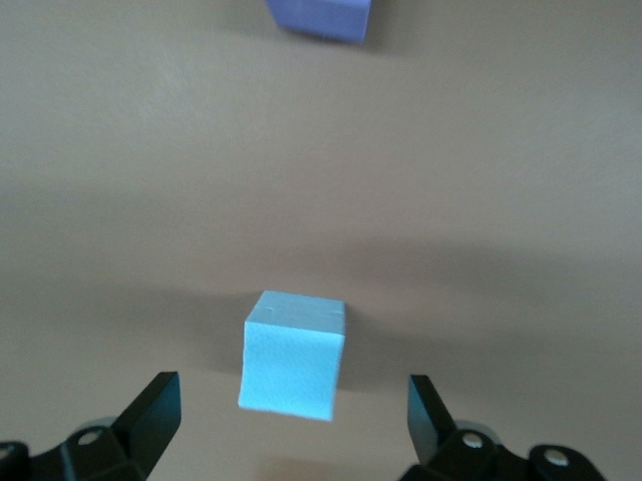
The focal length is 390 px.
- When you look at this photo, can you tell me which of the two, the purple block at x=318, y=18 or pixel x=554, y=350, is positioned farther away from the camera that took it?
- Pixel x=554, y=350
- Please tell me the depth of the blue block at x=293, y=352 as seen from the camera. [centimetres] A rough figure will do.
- 23 cm
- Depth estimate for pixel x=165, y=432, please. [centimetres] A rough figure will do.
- 14 cm
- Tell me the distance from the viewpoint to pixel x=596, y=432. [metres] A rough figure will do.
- 0.30 m
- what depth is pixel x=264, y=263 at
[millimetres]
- 287 mm
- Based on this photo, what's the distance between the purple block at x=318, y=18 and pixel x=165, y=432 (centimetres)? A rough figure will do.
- 22 cm
